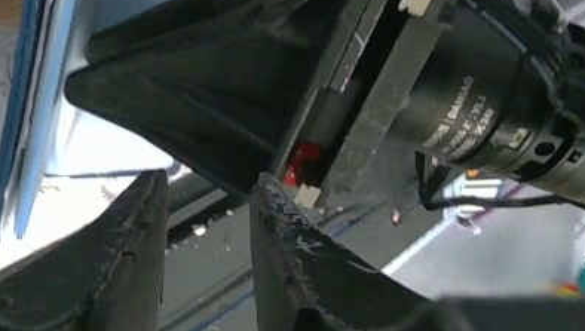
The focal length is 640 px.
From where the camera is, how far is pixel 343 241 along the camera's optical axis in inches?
16.93

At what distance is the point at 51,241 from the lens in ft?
0.871

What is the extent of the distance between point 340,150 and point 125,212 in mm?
100

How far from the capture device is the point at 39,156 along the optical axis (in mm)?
235

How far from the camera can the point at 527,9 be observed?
0.665 ft

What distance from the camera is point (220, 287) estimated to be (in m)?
0.358

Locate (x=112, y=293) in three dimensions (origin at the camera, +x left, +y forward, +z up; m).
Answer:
(0.022, 0.076, -0.015)

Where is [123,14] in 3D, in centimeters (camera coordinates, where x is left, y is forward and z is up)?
(6.7, 24.5, 6.0)

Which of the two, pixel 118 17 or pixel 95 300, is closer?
pixel 95 300

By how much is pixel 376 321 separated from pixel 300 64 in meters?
0.128

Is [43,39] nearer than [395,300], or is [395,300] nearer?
[395,300]

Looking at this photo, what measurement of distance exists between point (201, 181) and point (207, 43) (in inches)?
5.48

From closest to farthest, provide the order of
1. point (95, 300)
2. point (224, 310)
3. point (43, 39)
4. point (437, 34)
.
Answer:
point (95, 300) → point (437, 34) → point (43, 39) → point (224, 310)

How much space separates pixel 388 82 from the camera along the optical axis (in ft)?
0.599

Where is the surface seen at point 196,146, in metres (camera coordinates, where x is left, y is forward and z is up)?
(0.034, 0.220, 0.007)

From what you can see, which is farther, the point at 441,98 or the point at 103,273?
the point at 441,98

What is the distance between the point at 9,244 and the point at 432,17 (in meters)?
0.187

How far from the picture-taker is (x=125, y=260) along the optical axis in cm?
8.9

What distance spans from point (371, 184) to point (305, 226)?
32.7 centimetres

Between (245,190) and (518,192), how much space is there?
1.495ft

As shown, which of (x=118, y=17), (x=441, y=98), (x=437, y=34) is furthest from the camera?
(x=118, y=17)

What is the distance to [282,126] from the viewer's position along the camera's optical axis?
0.201 m

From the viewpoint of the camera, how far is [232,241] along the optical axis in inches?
13.88
